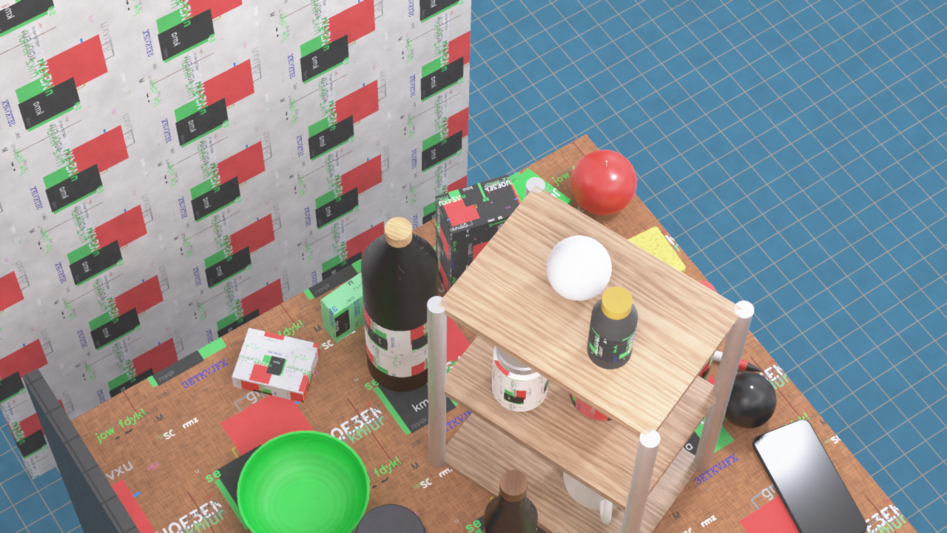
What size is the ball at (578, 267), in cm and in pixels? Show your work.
Physical size ≈ 6.5 cm
Endpoints: (578, 236), (578, 300)
Size in pixels = 300 − 236 = 64 px
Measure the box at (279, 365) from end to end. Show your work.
Physical size ≈ 9.3 cm
Endpoints: (239, 356), (313, 373)
Size in pixels = √((313 − 239)² + (373 − 356)²) = 76 px
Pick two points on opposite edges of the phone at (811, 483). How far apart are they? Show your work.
Physical size ≈ 7.8 cm
Endpoints: (782, 500), (836, 470)
Size in pixels = √((836 − 782)² + (500 − 470)²) = 62 px
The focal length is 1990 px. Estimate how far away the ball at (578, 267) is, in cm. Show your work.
Distance = focal length × physical size / size in pixels = 1990 × 6.5 / 64 = 202.1 cm
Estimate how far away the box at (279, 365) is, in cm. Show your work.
Distance = focal length × physical size / size in pixels = 1990 × 9.3 / 76 = 243.5 cm
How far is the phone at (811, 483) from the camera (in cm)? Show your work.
Distance = focal length × physical size / size in pixels = 1990 × 7.8 / 62 = 250.4 cm
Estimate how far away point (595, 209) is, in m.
2.522
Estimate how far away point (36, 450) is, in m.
3.028
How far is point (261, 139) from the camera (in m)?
2.736
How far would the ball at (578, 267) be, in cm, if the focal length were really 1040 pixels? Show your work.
Distance = focal length × physical size / size in pixels = 1040 × 6.5 / 64 = 105.6 cm
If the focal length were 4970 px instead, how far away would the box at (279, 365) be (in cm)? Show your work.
Distance = focal length × physical size / size in pixels = 4970 × 9.3 / 76 = 608.2 cm
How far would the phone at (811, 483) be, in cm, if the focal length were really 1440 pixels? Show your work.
Distance = focal length × physical size / size in pixels = 1440 × 7.8 / 62 = 181.2 cm
